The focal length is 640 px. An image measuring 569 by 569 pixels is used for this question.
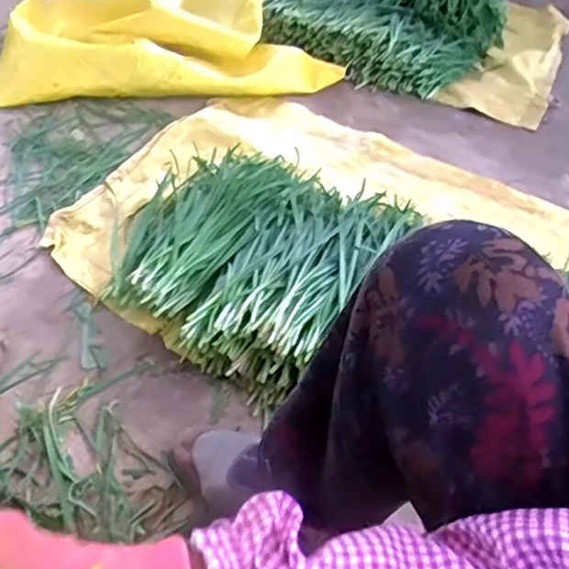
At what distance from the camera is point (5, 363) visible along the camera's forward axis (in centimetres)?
81.6

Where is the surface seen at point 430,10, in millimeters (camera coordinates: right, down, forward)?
(303, -566, 1303)

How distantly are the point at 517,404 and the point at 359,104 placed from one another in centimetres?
99.6

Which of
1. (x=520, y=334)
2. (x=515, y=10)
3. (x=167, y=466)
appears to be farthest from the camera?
(x=515, y=10)

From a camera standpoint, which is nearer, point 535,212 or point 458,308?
point 458,308

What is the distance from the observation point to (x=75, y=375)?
808mm

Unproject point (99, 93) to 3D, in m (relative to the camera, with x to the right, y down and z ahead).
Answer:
(-0.332, -0.344, 1.145)

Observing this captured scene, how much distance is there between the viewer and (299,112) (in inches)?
47.35

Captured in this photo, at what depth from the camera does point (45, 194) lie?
1011 mm

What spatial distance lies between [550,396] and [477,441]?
4.4 centimetres

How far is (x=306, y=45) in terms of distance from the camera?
1284 mm

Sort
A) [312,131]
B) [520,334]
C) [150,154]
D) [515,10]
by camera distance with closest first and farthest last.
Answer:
[520,334], [150,154], [312,131], [515,10]

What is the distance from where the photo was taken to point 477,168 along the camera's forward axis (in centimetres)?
117.5

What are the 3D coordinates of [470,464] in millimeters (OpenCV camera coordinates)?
(99, 96, 343)

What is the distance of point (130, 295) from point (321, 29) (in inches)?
28.01

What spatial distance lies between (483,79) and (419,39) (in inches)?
6.35

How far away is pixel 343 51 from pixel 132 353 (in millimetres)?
757

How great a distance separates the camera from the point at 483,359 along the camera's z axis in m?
0.32

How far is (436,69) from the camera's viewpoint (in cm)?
123.9

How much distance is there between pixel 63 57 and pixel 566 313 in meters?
1.03

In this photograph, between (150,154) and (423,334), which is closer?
(423,334)

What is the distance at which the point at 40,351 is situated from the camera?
836 millimetres

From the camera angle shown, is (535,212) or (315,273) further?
(535,212)
